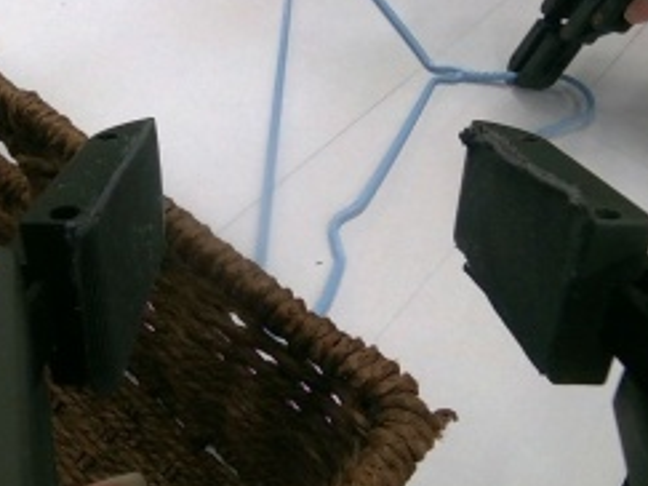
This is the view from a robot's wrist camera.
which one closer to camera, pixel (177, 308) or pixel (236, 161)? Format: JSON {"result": "pixel (177, 308)"}
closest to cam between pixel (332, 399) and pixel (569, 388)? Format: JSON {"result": "pixel (332, 399)"}
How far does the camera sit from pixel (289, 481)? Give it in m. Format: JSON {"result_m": 0.187}
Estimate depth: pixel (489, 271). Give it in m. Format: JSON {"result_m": 0.107}
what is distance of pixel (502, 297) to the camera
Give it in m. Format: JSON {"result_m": 0.103}
